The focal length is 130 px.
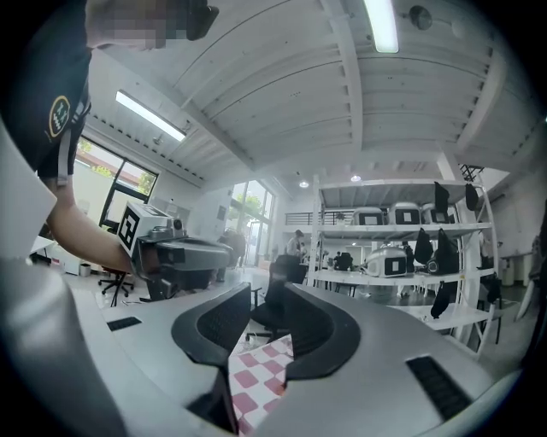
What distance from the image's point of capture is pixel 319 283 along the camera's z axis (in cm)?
147.2

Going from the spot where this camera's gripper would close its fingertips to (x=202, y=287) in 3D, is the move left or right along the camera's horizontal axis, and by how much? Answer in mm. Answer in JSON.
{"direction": "left", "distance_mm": 118}

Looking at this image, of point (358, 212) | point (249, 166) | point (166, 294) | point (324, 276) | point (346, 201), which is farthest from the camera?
point (249, 166)

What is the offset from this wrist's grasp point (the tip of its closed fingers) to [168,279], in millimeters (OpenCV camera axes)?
(-161, 46, 59)

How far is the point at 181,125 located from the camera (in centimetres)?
160.7

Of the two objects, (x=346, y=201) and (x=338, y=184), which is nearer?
(x=338, y=184)

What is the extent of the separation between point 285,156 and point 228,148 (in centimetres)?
99.7

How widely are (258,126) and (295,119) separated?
1.820 feet

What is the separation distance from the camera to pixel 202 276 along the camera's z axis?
0.195 metres

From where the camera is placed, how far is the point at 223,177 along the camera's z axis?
306.2 cm

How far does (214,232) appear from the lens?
12.600ft

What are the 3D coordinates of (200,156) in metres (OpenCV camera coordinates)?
(-1.560, -1.351, 2.430)

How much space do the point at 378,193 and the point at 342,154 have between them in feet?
3.298

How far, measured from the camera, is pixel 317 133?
1679 millimetres

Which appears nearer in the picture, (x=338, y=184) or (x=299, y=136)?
(x=338, y=184)

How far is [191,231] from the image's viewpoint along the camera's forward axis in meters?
3.195

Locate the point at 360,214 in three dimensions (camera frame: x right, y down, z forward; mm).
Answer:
(848, -41, 1113)

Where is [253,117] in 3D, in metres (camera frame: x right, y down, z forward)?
(-0.270, -1.434, 1.538)

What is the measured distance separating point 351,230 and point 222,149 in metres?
2.480

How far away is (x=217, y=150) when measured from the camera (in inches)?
88.41

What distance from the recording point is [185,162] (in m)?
2.642

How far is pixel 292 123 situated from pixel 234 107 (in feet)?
2.732

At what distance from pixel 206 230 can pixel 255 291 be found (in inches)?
111.68

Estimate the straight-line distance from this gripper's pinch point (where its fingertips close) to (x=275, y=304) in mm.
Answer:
1750

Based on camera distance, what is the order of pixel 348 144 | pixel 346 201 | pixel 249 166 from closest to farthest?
pixel 346 201
pixel 348 144
pixel 249 166

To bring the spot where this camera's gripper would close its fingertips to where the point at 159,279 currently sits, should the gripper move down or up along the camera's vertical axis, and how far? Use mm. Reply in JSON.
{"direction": "down", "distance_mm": 44}

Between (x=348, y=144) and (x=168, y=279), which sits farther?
(x=348, y=144)
